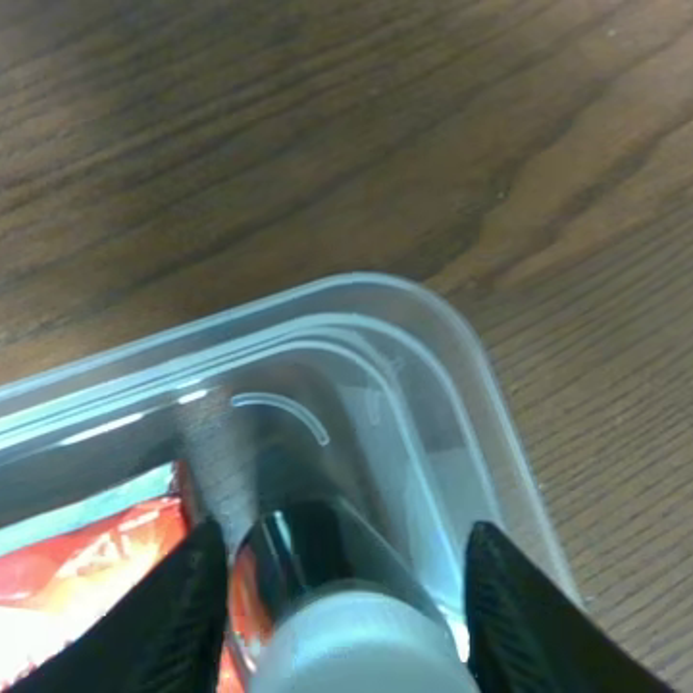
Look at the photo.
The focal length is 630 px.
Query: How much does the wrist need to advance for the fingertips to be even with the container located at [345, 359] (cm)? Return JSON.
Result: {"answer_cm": 9.9}
